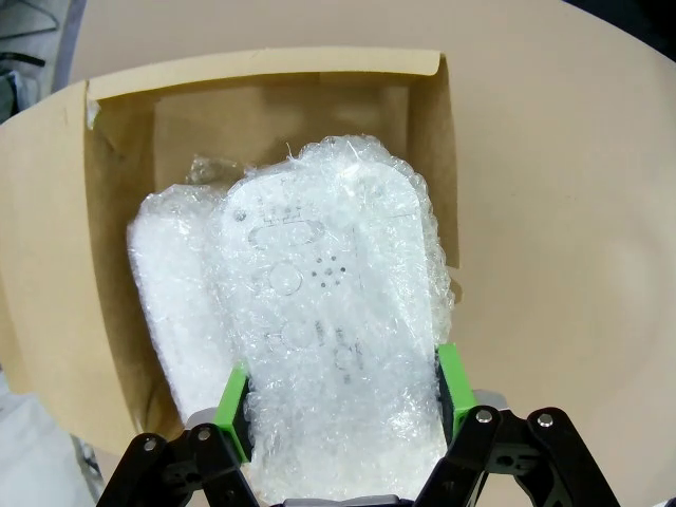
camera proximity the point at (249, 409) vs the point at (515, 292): the point at (249, 409)
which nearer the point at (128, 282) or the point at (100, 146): the point at (100, 146)
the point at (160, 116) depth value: 24 centimetres
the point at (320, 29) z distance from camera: 23 centimetres
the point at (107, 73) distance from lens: 23 centimetres
